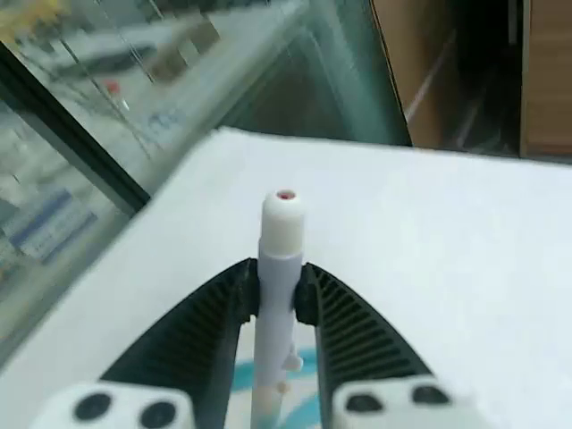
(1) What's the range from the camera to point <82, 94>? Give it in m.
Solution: 0.540 m.
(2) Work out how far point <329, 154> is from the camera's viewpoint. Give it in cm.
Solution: 54.9 cm.
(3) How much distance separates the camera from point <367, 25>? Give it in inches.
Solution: 35.6 in.
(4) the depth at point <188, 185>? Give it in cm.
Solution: 62.7 cm.
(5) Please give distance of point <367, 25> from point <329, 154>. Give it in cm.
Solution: 50.7 cm.
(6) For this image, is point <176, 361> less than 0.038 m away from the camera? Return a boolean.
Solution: False
